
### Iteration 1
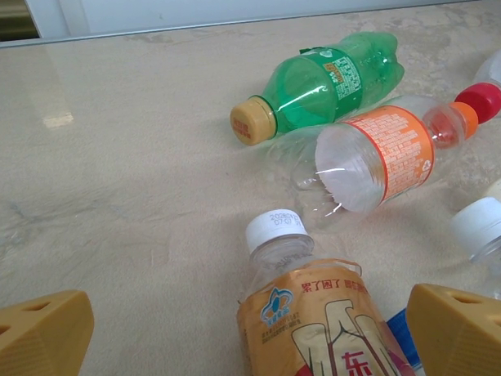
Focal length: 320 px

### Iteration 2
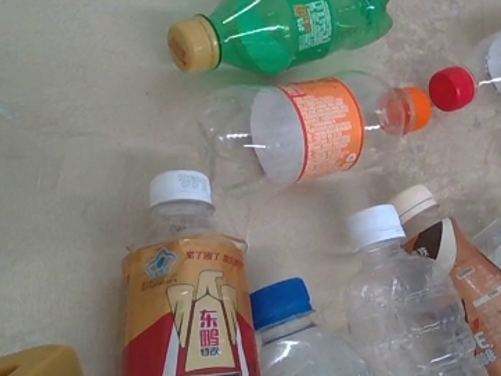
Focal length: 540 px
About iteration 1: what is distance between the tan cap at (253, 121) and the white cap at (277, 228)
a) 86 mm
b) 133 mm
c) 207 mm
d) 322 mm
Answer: a
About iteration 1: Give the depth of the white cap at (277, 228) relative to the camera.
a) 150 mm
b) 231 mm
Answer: a
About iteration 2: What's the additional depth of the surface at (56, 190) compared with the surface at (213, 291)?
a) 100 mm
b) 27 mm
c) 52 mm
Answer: c
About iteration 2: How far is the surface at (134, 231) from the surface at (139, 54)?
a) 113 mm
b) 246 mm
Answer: a
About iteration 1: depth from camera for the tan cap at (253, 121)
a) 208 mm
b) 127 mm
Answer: a
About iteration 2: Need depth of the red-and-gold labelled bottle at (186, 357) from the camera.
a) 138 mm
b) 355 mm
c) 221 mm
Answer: c
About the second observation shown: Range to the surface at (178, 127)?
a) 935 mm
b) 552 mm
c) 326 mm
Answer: c
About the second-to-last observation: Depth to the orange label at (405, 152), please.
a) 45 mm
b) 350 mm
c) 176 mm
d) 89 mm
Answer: c
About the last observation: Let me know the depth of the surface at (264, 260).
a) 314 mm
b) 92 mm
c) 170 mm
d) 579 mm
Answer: a
